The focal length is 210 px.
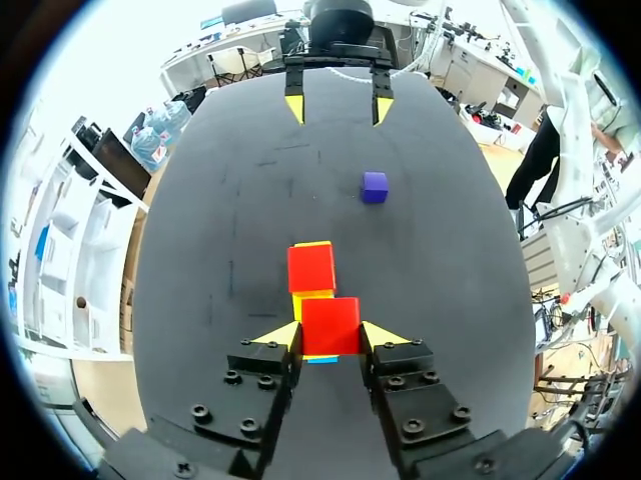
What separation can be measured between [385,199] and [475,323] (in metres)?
0.21

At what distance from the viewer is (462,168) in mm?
313

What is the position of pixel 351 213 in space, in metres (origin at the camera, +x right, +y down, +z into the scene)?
(0.028, -0.042, 0.282)

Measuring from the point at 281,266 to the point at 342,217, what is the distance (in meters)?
0.10

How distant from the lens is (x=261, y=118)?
14.64 inches

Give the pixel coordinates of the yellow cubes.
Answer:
(297, 309)

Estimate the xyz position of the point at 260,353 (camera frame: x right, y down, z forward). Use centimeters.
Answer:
(-2.8, 4.5, 7.5)

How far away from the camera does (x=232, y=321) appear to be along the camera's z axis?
23.3cm

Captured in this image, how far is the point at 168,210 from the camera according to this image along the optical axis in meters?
0.30

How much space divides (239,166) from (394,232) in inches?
10.72

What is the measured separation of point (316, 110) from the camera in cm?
37.2

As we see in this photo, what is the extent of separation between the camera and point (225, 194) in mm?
301

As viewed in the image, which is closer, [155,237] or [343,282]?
[343,282]

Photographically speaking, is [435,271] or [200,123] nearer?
[435,271]

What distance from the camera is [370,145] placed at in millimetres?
329

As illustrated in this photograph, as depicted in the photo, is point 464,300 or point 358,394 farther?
point 464,300

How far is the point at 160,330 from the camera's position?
22.3cm

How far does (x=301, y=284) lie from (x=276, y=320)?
131 mm
